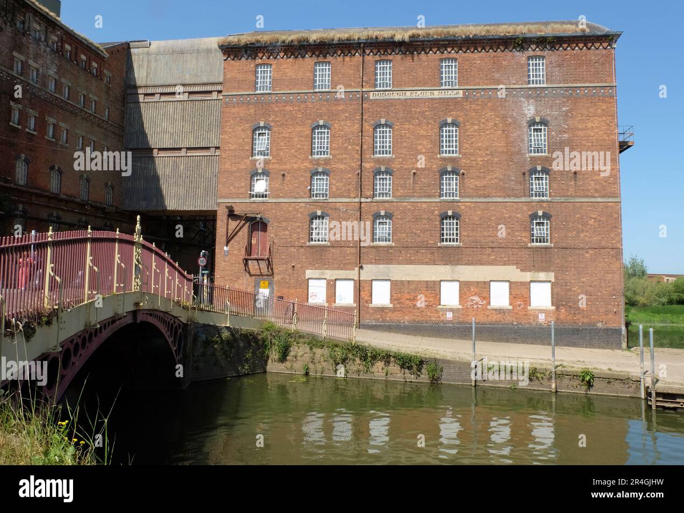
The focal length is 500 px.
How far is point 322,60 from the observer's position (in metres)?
27.4

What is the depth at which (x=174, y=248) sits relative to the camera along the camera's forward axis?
1425 inches

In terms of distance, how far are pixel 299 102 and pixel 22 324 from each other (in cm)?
2217

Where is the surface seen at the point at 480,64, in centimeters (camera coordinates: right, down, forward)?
(722, -1003, 2642)

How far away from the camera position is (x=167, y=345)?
17.9 m

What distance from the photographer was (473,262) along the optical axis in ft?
83.7

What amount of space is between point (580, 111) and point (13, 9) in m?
28.9

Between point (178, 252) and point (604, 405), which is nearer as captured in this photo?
point (604, 405)

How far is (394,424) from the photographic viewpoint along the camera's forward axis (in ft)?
47.9

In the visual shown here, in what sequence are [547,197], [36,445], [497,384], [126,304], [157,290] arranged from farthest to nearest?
1. [547,197]
2. [497,384]
3. [157,290]
4. [126,304]
5. [36,445]

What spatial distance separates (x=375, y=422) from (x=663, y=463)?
7102 millimetres

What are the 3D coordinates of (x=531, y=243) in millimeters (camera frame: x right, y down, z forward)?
(9560, -676, 25469)

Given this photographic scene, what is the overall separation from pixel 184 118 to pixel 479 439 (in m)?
26.3

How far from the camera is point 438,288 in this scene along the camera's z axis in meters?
25.7

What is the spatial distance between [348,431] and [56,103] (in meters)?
25.0

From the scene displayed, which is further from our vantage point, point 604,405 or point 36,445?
point 604,405

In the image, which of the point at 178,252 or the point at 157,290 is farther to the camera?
the point at 178,252

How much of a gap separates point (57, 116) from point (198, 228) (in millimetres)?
11820

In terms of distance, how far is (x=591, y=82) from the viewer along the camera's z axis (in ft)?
84.1

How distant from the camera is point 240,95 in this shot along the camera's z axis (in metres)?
27.8

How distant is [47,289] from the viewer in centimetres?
820

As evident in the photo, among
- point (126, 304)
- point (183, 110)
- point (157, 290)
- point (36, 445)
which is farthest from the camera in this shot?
point (183, 110)

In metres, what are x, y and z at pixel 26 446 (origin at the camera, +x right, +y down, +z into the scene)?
(-3.44, 2.07, 5.49)
